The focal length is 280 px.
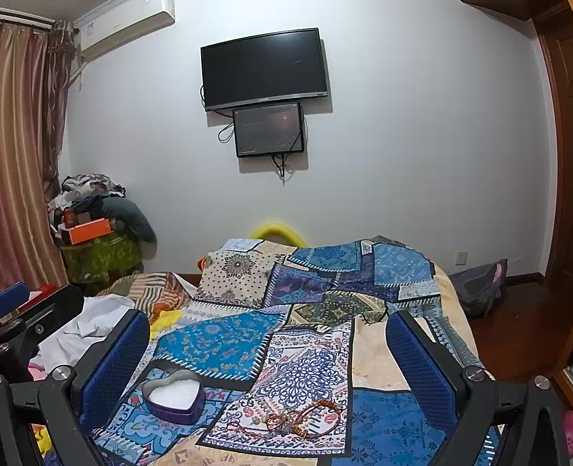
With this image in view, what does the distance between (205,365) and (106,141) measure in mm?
2000

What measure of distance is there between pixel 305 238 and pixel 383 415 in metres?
1.472

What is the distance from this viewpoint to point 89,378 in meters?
0.061

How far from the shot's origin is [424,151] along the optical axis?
1.494 m

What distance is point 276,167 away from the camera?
1652mm

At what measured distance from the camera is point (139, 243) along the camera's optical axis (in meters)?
1.911

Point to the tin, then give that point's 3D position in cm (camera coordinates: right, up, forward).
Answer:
[172,394], at (-17.6, -25.6, 36.6)

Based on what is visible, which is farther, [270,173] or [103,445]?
[270,173]

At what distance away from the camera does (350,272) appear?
3.001 ft

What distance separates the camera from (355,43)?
1.376m

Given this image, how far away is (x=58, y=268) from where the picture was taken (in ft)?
4.806

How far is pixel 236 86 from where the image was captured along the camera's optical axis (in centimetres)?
147.5

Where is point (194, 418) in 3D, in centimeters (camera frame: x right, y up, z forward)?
(-13.0, -27.2, 32.9)

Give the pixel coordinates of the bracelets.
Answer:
(297, 420)

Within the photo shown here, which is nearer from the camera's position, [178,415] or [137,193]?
[178,415]

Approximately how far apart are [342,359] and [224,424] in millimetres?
213

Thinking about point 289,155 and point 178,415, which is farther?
point 289,155

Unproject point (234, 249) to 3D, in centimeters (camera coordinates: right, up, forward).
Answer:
(-18.0, -5.7, 96.5)

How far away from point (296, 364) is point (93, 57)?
2.604 metres
